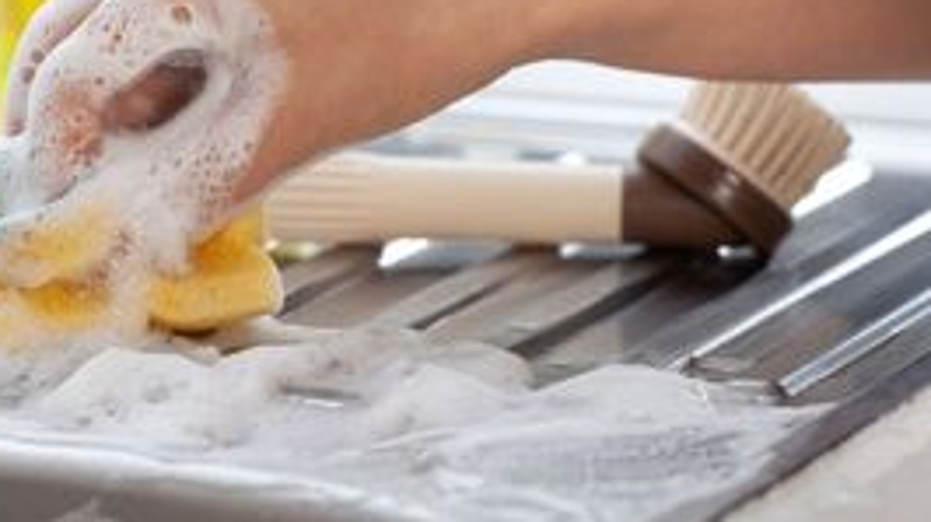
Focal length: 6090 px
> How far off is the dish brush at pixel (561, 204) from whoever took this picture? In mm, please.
1778 millimeters
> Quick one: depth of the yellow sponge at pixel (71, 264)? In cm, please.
165.2 centimeters
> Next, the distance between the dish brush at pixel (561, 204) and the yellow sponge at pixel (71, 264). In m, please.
0.189 meters
